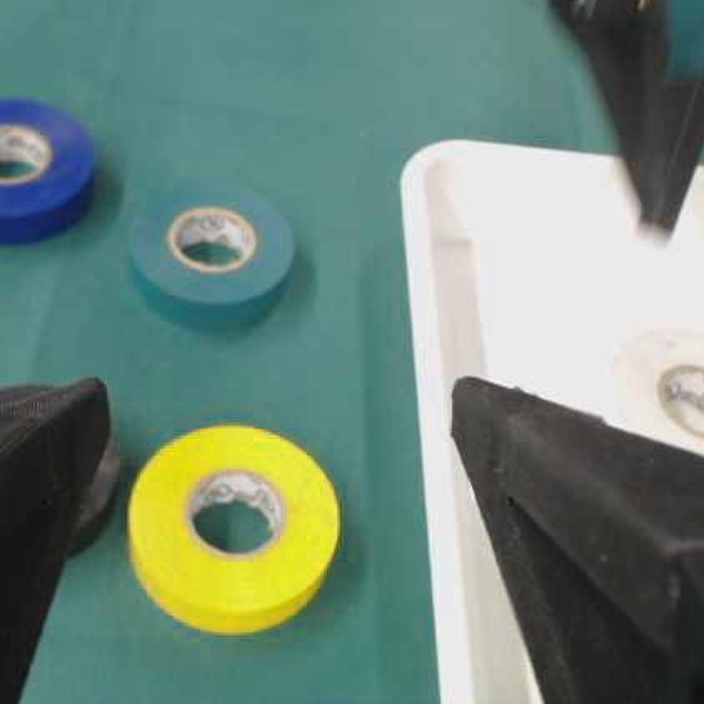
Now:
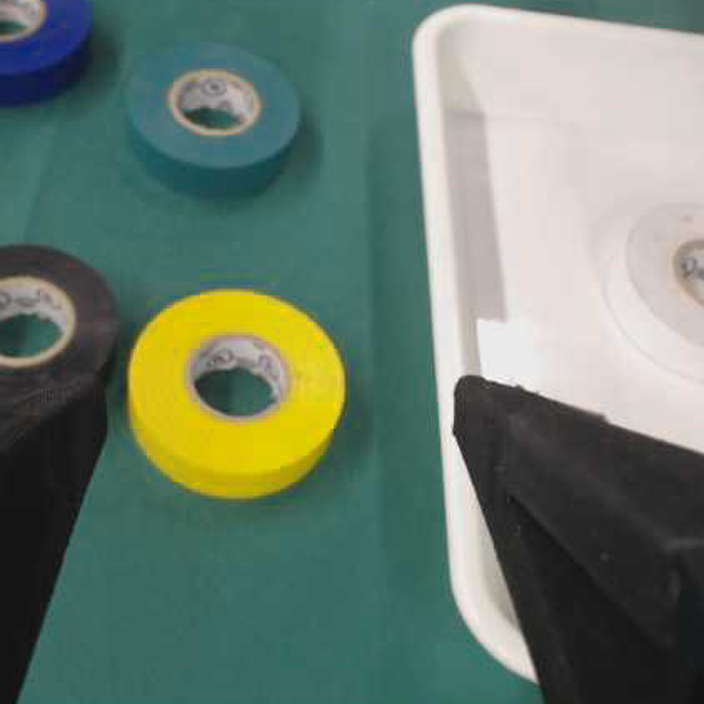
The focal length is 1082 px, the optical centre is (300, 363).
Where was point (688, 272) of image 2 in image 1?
[673, 396]
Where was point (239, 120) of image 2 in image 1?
[236, 255]
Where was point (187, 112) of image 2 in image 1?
[186, 247]
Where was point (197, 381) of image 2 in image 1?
[196, 516]
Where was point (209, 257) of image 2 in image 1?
[208, 390]
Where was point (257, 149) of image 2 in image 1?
[255, 283]
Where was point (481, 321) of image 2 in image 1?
hidden
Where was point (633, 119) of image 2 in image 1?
[615, 245]
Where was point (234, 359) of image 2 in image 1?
[232, 493]
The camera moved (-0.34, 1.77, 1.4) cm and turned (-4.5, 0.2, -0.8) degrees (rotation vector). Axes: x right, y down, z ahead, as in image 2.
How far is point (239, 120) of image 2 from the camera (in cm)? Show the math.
Match in image 1: (236, 255)
Lens distortion: small
Without the rotation = (236, 255) rotated by (4.5, -0.2, 0.8) degrees = (234, 167)
Shift in y = 167 - 120 = 47 px
Pixels from centre = 167 - 363 = -196 px
Depth = (focal length * move down - pixels from centre * move ahead) / shift = (1082 * 1.77 - (-196) * 1.4) / 47 = (1915.14 - (-274.4)) / 47 = 2189.54 / 47 = 46.6 cm
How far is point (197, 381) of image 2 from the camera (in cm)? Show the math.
Match in image 1: (196, 516)
Lens distortion: small
Without the rotation = (196, 516) rotated by (4.5, -0.2, 0.8) degrees = (192, 429)
Shift in y = 429 - 381 = 48 px
Pixels from centre = 429 - 363 = 66 px
Depth = (focal length * move down - pixels from centre * move ahead) / shift = (1082 * 1.77 - 66 * 1.4) / 48 = (1915.14 - 92.4) / 48 = 1822.74 / 48 = 38.0 cm
